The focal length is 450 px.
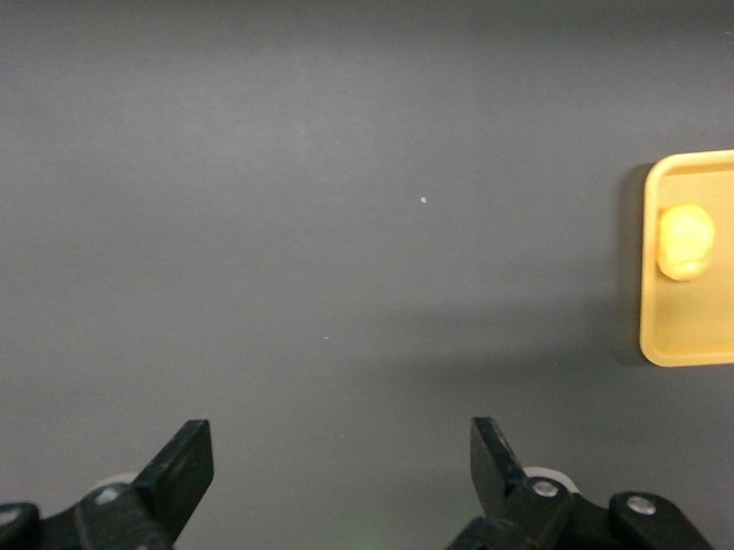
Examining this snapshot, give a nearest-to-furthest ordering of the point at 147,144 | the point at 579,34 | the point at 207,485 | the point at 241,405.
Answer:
1. the point at 207,485
2. the point at 579,34
3. the point at 147,144
4. the point at 241,405

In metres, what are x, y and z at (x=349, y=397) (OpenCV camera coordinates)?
(-0.029, 0.161, 0.610)

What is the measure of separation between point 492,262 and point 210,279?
14.53 inches

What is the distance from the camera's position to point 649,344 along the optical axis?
56.4cm

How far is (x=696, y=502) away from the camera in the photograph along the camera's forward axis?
62.5 cm

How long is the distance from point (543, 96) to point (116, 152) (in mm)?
535

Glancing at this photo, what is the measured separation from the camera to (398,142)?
549 millimetres

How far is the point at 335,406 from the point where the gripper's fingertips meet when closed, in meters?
0.464

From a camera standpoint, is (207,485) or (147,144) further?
(147,144)

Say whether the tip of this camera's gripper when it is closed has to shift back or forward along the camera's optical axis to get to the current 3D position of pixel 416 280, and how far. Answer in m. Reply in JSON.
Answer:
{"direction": "forward", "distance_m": 0.415}

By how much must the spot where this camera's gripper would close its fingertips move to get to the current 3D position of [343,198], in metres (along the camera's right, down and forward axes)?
(-0.024, -0.165, 0.398)

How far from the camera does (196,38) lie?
53.3cm

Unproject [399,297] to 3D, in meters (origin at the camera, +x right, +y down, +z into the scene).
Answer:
(0.038, 0.023, 0.584)

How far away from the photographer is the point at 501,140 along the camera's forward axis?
545 mm

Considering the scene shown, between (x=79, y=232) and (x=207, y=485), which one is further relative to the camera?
(x=79, y=232)

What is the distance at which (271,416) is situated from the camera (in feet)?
2.027

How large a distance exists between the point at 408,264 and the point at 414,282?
25 millimetres

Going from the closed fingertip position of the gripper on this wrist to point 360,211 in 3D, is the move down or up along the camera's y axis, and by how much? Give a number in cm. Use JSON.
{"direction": "up", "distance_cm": 14.9}

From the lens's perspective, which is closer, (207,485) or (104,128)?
(207,485)

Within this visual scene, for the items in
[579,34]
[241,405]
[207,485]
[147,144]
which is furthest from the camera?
[241,405]

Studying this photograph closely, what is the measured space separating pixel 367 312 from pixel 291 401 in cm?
16.5

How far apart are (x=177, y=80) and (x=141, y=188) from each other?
5.57 inches

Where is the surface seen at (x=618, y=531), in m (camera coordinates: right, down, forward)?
(0.053, 0.054, 0.094)

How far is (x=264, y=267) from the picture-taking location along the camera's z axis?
1.905 ft

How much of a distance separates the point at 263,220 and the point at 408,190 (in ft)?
0.622

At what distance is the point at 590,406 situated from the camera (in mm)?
604

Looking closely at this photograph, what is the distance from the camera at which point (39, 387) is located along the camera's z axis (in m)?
0.620
